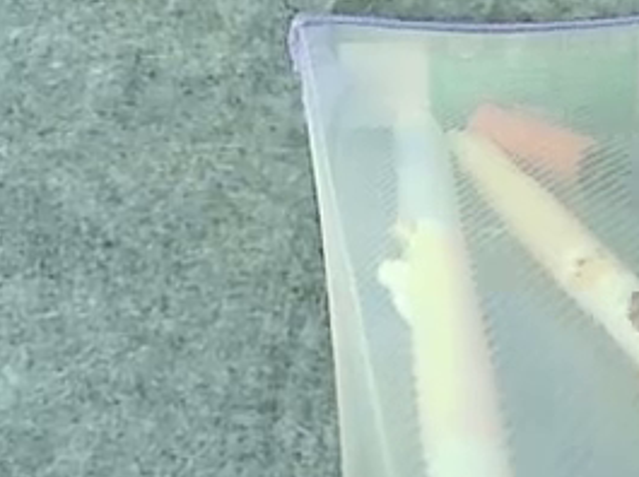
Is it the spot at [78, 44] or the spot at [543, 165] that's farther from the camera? spot at [78, 44]
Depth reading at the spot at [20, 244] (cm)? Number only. 28.4
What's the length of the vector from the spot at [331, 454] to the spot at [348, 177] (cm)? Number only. 6.8
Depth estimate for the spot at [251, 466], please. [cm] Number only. 26.8
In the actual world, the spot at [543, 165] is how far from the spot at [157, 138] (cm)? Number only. 9.8
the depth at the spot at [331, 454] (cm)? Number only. 26.7
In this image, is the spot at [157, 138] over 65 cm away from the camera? no
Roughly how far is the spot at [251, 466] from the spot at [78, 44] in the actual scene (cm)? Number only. 11.5
